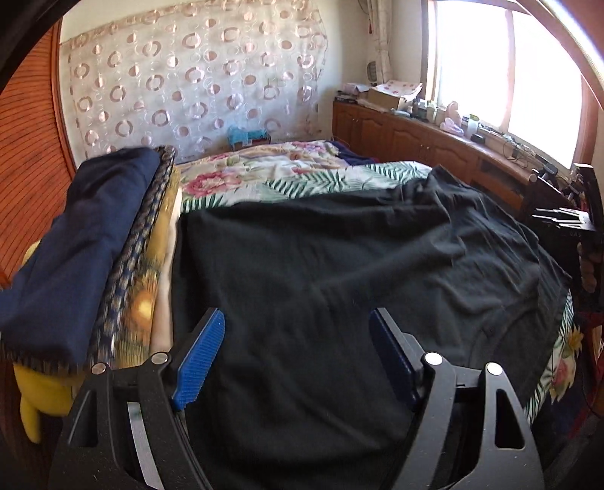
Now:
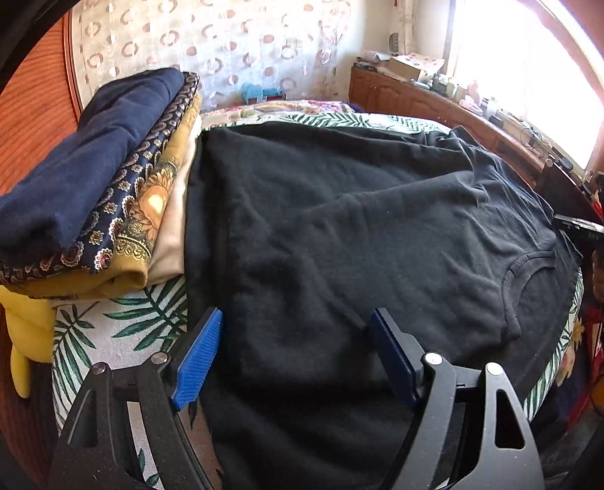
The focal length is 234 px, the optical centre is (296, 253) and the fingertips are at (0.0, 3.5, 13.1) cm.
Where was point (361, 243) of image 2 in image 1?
[325, 339]
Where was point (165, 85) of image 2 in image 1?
[141, 172]
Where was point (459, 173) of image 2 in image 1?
[435, 231]
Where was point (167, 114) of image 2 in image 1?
[145, 207]
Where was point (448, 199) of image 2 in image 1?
[419, 269]
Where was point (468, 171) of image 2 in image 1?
[445, 224]
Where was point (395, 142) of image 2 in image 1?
[368, 210]
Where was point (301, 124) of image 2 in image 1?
[274, 200]
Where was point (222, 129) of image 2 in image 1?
[199, 213]
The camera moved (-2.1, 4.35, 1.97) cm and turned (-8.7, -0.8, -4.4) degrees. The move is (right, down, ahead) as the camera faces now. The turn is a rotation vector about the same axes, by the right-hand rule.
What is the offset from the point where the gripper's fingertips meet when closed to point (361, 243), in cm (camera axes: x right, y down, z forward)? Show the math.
In image 1: (325, 339)
Lens distortion: too large to triangulate
Estimated depth ≈ 14.2 cm
Right of the camera ≈ 4.1 cm
Down from the camera ≈ -0.6 cm
From the fingertips = (right, down, depth) - fingertips = (4.1, -0.6, 14.2) - (0.0, 3.5, 13.1) = (4.1, -4.1, 1.1) cm
Is that point where the fingertips would close? no
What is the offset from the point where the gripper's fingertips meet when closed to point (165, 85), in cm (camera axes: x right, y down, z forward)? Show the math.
In image 1: (141, 172)
Lens distortion: too large to triangulate
Estimated depth ≈ 16.1 cm
Right of the camera ≈ -13.2 cm
Down from the camera ≈ -17.0 cm
From the fingertips = (right, down, depth) - fingertips = (-13.2, -17.0, 16.1) - (0.0, 3.5, 13.1) = (-13.2, -20.5, 3.0) cm
Is that point where the fingertips would close? no
